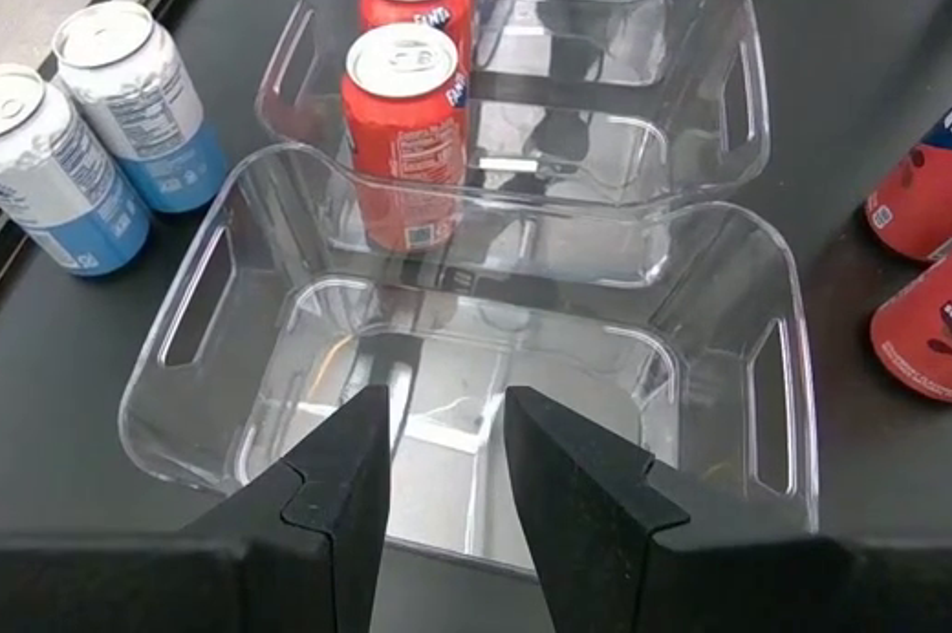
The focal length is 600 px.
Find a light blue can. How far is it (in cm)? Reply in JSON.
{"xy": [123, 72], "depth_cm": 31.3}
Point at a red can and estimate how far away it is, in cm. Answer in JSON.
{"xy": [923, 205], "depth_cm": 33.1}
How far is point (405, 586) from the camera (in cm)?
29.2
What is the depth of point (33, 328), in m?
0.378
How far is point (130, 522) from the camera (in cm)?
31.5
